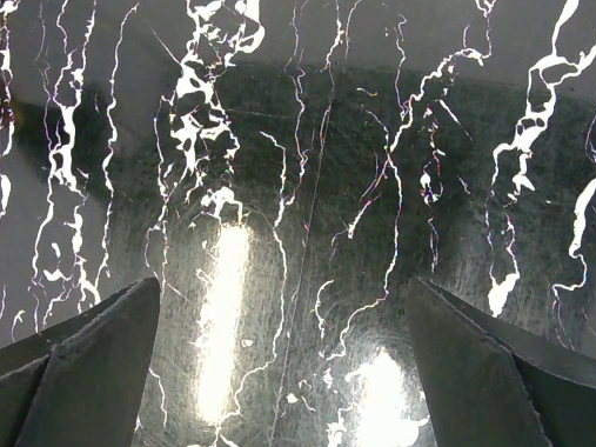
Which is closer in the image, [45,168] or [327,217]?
[327,217]

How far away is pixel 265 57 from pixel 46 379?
270 mm

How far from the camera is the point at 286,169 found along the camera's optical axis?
0.311 meters

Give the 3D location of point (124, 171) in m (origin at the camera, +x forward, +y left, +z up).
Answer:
(0.334, 0.127, 0.038)

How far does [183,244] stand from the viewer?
0.328m

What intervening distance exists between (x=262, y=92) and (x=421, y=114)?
0.105m

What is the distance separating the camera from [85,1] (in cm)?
33.3

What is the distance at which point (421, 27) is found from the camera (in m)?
0.289

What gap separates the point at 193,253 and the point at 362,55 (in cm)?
17.6

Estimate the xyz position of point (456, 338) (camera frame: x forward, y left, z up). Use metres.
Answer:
(0.108, -0.037, -0.027)

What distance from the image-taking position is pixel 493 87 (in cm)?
28.3

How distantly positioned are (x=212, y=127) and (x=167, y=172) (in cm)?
4.6

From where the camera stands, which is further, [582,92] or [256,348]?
[256,348]

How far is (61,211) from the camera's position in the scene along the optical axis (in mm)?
346

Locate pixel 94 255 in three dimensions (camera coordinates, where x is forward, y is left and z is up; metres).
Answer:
(0.342, 0.154, -0.024)

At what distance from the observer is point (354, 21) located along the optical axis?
29.7 cm

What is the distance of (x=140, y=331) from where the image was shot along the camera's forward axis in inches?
5.09

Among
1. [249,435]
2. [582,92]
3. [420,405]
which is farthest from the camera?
[249,435]

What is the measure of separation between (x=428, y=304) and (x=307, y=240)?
185 millimetres

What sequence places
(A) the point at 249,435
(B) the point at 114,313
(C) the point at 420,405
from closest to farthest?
(B) the point at 114,313 → (C) the point at 420,405 → (A) the point at 249,435

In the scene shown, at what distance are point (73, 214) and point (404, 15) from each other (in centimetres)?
27.3

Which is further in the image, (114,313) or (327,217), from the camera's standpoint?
(327,217)

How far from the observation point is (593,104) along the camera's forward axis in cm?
27.3
